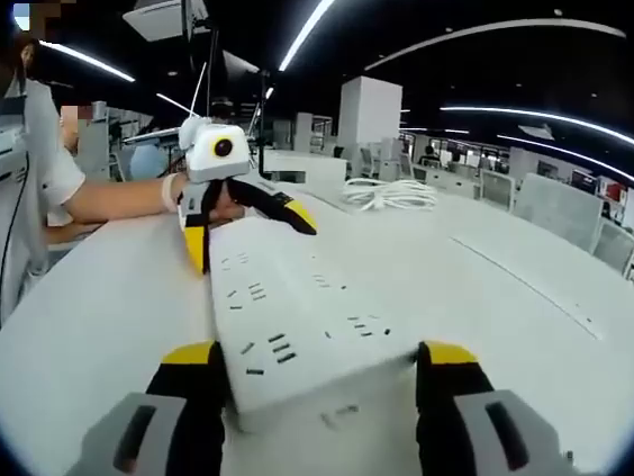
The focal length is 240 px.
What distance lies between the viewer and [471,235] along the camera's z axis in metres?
0.362

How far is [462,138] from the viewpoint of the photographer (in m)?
4.382

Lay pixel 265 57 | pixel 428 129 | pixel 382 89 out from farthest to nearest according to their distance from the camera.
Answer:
pixel 428 129 > pixel 382 89 > pixel 265 57

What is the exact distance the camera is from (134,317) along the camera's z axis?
0.132 meters

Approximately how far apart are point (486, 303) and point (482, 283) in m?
0.044

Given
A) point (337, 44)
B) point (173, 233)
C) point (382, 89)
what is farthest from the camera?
point (382, 89)

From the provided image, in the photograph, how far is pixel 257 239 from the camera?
20.8 cm

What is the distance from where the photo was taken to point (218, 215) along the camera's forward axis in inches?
11.31

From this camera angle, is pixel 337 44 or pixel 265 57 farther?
pixel 265 57

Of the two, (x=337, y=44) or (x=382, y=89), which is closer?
(x=337, y=44)

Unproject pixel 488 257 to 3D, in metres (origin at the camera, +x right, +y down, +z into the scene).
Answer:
(0.248, 0.026, 0.278)

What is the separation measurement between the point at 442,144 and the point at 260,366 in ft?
19.112

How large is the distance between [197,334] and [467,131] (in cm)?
596.4

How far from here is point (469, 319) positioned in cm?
15.9

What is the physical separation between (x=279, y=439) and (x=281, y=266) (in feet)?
0.372

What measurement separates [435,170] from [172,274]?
10.216ft

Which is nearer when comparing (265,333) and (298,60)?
(265,333)

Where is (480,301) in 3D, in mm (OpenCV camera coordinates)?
(156, 59, 181)

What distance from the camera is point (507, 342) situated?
12.7 centimetres

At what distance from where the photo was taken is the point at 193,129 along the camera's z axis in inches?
9.35

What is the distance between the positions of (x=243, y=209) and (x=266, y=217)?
3.9 cm

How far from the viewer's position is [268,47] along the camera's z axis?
3184 mm

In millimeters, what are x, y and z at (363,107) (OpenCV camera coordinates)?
(946, -2684, 4278)
